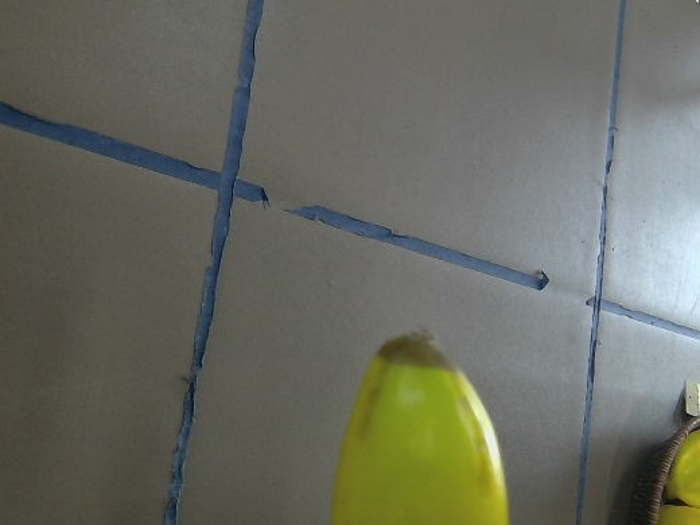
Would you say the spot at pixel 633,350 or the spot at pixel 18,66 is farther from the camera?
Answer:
The spot at pixel 633,350.
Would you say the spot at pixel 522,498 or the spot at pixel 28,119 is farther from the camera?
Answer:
The spot at pixel 522,498.
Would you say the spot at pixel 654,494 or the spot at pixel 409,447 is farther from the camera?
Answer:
The spot at pixel 654,494.
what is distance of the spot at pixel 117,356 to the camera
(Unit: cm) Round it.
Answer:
31 centimetres.
